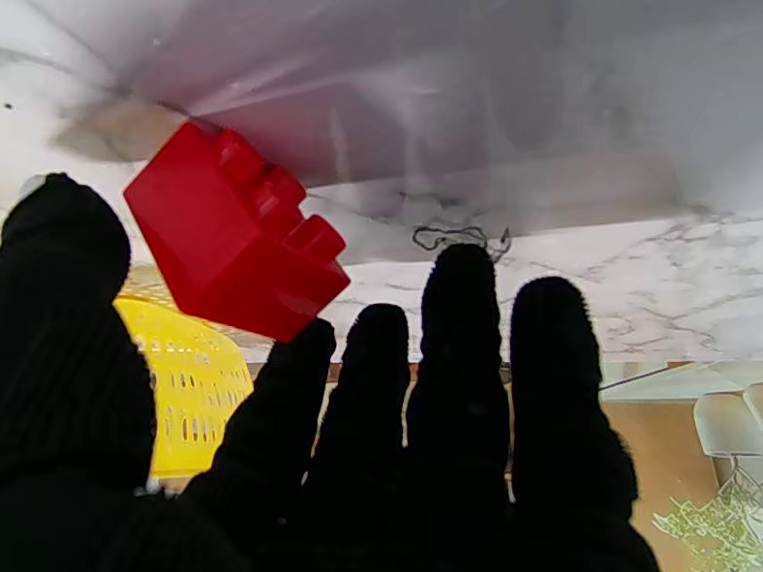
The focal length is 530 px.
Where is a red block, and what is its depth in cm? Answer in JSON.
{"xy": [251, 270], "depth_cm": 9.0}
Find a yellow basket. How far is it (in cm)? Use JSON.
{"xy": [199, 372], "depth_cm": 22.9}
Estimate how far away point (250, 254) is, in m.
0.09
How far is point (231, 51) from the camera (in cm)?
7.8
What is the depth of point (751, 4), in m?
0.07
